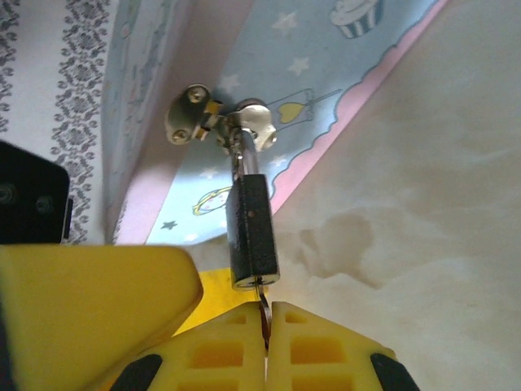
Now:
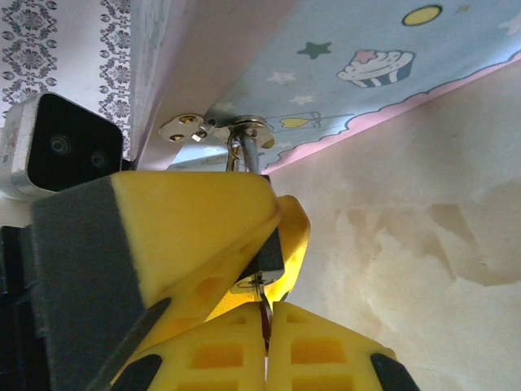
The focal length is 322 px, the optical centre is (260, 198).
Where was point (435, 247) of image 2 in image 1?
[302, 257]
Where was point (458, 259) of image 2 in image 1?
[312, 263]
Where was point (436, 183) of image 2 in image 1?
[303, 216]
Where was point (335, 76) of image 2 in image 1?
moved
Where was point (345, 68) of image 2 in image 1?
moved
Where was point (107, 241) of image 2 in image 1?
moved
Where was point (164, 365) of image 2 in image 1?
on the gripper
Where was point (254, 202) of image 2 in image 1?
moved
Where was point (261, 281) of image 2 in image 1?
on the gripper
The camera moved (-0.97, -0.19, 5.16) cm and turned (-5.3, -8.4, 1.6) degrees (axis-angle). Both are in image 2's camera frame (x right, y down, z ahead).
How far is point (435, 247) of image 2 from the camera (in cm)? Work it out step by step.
In image 1: (302, 257)
Lens distortion: small
Corrected for the turn = (302, 257) rotated by (5.3, 8.4, -1.6) degrees = (352, 226)
Disparity in x = 352 - 435 = -83 px
Pixels from centre = 352 - 260 = 92 px
Depth = (focal length * move right - pixels from centre * move ahead) / disparity = (322 * (-0.97) - 92 * 5.16) / (-83) = (-312.34 - 474.72) / (-83) = -787.06 / (-83) = 9.5 cm
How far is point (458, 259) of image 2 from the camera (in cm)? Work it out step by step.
In image 1: (312, 263)
Lens distortion: small
Corrected for the turn = (312, 263) rotated by (5.3, 8.4, -1.6) degrees = (362, 232)
Disparity in x = 362 - 458 = -96 px
Pixels from centre = 362 - 260 = 102 px
Depth = (focal length * move right - pixels from centre * move ahead) / disparity = (322 * (-0.97) - 102 * 5.16) / (-96) = (-312.34 - 526.32) / (-96) = -838.66 / (-96) = 8.7 cm
